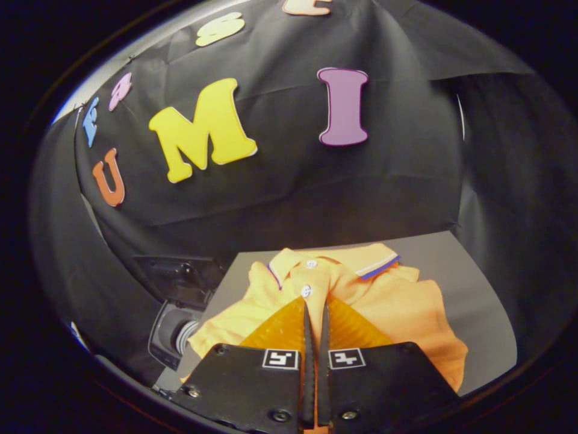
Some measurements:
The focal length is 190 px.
Query: Is the spot at pixel (285, 157) located more distant from the camera compared to the point at (177, 280)?
Result: Yes
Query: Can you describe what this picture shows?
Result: A gripper reaches towards an orange collared shirt on a grey surface, with colourful letters on a black cloth backdrop behind it.
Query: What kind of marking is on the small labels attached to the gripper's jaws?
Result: Black and white square marker patterns
Query: Give me the depth of the spot at pixel (431, 258). Report lengths in meters. Reply in plain English.
Result: 0.211 m.
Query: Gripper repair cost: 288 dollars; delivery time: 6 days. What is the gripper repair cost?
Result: The gripper repair cost is 288 dollars.
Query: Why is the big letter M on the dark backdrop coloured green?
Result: The big letter M is not green; it is yellow.
